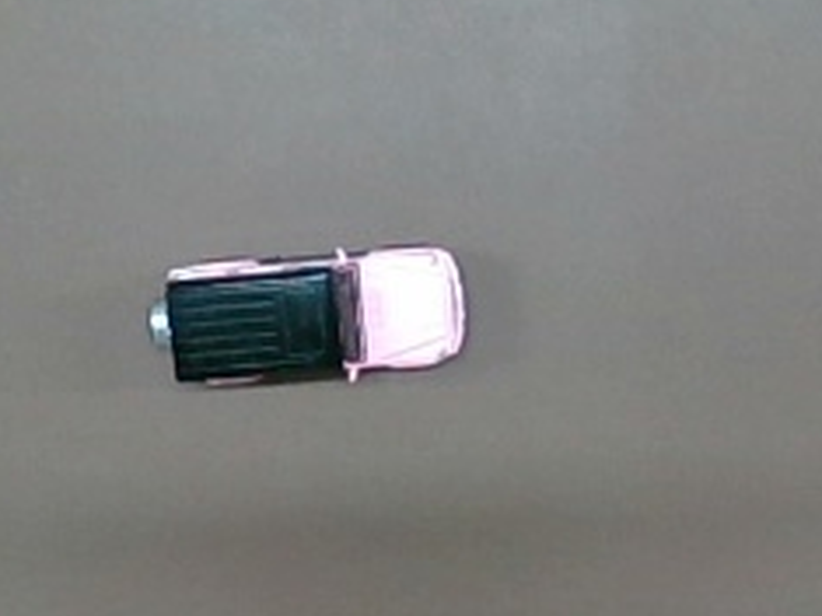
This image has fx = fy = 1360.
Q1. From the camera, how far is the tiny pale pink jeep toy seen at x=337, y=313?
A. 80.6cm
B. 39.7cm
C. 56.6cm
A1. C

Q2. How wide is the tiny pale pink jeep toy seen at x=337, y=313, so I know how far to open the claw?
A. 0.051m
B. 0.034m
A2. A

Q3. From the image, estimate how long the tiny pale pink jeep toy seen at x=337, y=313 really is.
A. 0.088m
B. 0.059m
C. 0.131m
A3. C

